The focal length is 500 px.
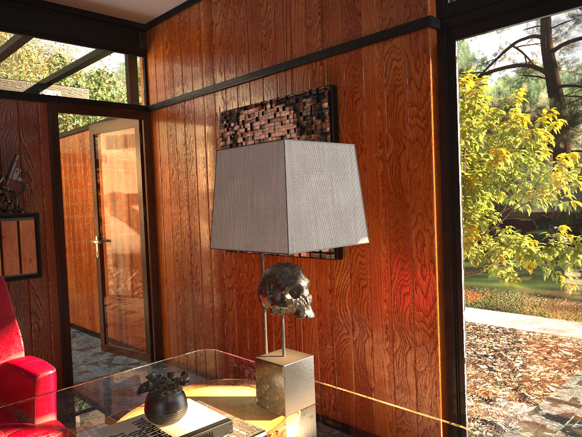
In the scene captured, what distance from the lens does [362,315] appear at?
2.49 m

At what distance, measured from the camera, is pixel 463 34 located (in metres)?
2.12

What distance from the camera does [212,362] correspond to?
1.85 meters

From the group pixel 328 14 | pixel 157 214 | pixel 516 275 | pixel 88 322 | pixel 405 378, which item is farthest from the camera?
pixel 88 322

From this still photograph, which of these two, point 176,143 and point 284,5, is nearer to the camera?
point 284,5

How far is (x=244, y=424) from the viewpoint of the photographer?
4.06ft

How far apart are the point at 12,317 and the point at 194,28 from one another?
2.18 meters

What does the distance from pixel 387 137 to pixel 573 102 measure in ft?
2.51

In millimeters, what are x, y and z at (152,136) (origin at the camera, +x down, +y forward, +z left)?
(-625, 3835, 1057)

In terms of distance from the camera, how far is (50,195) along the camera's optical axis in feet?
10.9

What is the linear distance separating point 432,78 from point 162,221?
235 cm

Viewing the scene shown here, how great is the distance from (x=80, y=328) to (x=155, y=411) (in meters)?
4.27

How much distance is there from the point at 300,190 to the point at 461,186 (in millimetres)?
1180

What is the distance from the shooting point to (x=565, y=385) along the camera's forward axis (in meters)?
1.91

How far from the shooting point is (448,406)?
2254 mm

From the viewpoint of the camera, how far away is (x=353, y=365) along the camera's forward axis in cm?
255

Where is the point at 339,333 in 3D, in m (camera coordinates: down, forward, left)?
(0.59, 2.60, -0.25)

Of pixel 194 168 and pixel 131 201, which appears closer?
pixel 194 168

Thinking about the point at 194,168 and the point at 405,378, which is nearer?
the point at 405,378

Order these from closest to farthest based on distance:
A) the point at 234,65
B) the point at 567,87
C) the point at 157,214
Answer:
the point at 567,87 → the point at 234,65 → the point at 157,214

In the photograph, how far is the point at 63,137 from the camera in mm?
5077

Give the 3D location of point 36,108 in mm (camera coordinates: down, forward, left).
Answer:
(-713, 3269, 1653)

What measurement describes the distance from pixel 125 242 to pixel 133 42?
1.53 meters
